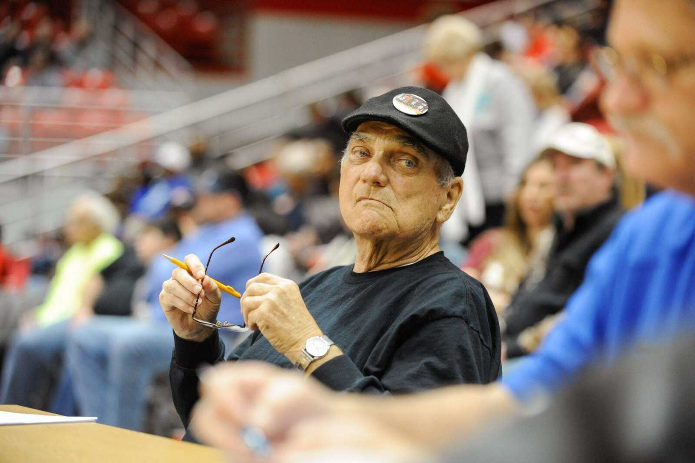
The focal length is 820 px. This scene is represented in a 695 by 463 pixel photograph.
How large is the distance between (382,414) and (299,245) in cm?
468

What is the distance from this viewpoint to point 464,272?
180 centimetres

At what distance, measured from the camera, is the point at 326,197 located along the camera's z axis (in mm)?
6086

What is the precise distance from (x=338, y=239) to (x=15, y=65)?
5.65m

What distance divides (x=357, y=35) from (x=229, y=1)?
6.93 ft

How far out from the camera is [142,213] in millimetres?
6352

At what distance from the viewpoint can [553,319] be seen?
302cm

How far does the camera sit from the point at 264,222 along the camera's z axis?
5363mm

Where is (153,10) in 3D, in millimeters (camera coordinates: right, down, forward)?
(-2970, -3389, 12594)

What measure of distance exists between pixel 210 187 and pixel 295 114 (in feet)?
19.3

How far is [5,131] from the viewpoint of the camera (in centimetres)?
808

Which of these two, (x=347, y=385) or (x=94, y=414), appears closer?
(x=347, y=385)

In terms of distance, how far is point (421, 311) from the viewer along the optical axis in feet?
5.04

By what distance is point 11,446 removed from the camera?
128cm

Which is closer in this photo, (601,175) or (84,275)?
(601,175)

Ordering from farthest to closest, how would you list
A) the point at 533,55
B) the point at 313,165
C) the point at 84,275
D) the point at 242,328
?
the point at 533,55
the point at 313,165
the point at 84,275
the point at 242,328

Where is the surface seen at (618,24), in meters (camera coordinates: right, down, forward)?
(0.26, -0.20, 0.79)

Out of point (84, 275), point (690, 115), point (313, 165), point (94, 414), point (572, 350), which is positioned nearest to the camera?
point (690, 115)

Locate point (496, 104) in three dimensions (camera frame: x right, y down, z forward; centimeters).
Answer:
(83, -71, 457)

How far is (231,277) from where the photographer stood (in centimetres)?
397

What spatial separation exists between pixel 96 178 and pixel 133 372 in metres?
4.88

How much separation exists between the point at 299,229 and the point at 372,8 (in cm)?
845
